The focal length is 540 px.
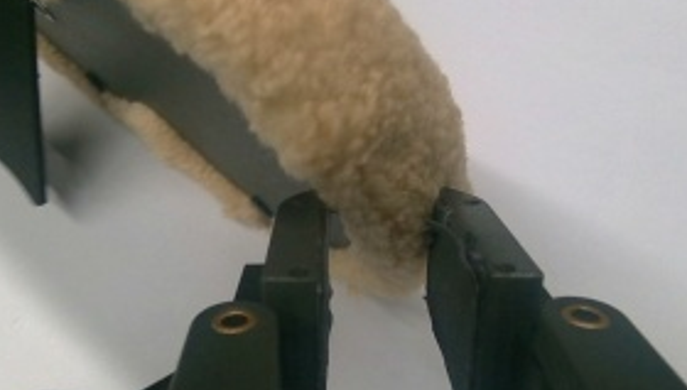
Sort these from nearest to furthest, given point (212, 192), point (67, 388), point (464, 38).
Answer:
point (67, 388), point (212, 192), point (464, 38)

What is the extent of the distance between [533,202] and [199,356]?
0.155 meters

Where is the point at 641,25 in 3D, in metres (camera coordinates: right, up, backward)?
(0.127, 0.072, -0.229)

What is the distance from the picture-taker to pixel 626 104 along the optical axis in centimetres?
21.0

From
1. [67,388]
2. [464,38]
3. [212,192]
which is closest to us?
[67,388]

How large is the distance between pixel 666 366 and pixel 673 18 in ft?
0.722

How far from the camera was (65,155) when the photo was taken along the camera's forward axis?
0.699 feet

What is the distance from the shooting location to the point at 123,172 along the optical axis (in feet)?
0.681

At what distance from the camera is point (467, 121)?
0.210 metres

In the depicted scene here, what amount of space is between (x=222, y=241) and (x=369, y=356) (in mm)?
66

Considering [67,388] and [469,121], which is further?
[469,121]

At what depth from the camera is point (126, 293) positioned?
184 mm

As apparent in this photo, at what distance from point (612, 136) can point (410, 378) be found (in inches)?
4.70

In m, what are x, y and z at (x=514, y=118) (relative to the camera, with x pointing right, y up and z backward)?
(0.066, 0.030, -0.210)

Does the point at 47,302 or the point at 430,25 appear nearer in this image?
the point at 47,302

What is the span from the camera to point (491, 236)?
84mm

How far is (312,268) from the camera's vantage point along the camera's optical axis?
3.01 inches

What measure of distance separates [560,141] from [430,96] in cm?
12.9

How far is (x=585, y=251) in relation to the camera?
18.2 centimetres

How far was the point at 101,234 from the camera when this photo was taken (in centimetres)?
19.5

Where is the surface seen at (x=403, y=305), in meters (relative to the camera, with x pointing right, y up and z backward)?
(0.020, -0.036, -0.176)

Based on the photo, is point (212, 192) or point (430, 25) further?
point (430, 25)

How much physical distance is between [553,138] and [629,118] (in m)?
0.031
